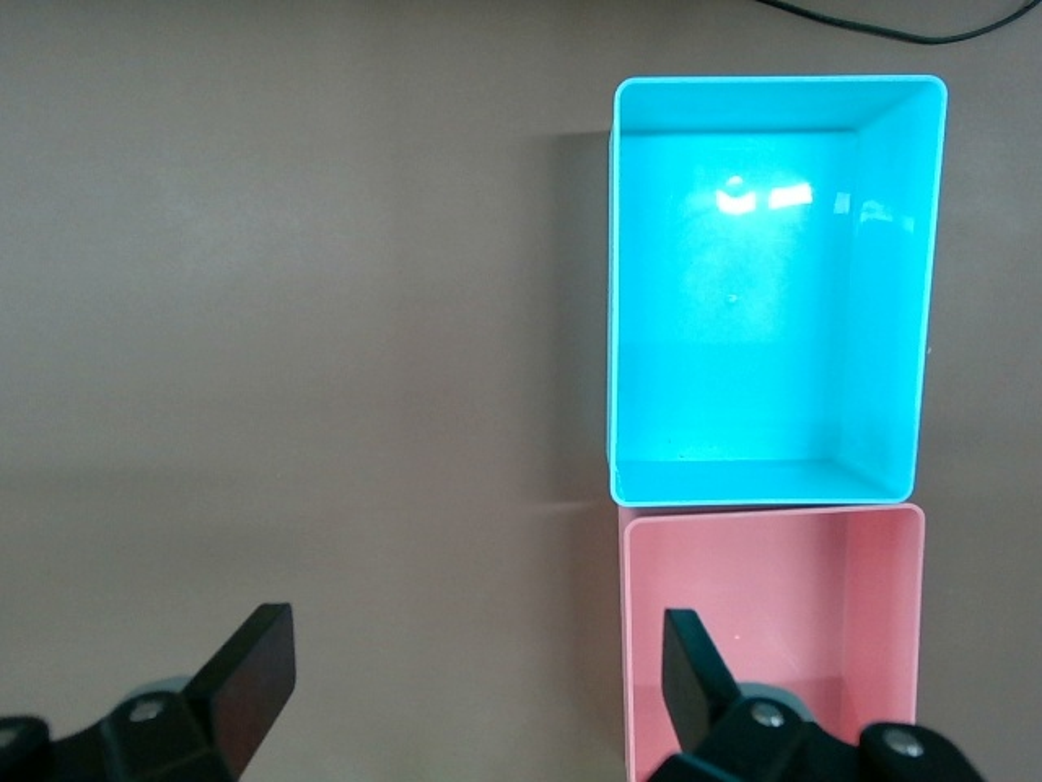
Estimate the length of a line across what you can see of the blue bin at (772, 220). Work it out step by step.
Actual size: about 32.4 cm
Opposite edges: (774, 503), (778, 76)
Apparent size = sqrt((778 - 774)^2 + (503 - 76)^2) = 427 px
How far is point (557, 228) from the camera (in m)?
0.56
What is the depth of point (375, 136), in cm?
55.3
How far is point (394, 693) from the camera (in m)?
0.63
